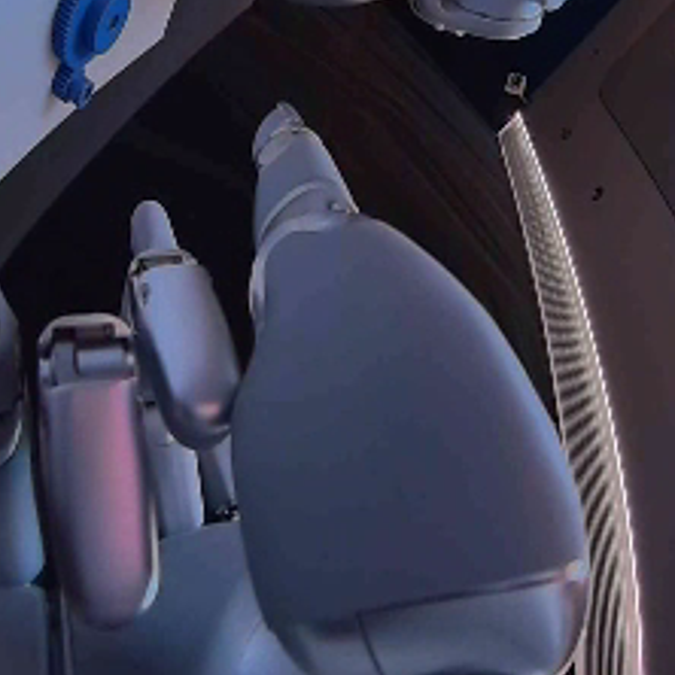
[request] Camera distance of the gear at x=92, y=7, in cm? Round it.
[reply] Looks like 16 cm.
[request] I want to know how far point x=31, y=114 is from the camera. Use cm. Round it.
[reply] It's 18 cm away.
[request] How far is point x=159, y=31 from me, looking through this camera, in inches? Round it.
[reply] The camera is 12 in from point x=159, y=31.
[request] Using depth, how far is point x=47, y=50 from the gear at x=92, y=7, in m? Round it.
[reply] Estimated: 0.03 m.
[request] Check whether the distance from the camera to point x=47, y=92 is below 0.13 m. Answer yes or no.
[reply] no
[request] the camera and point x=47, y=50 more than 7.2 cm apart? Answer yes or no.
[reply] yes
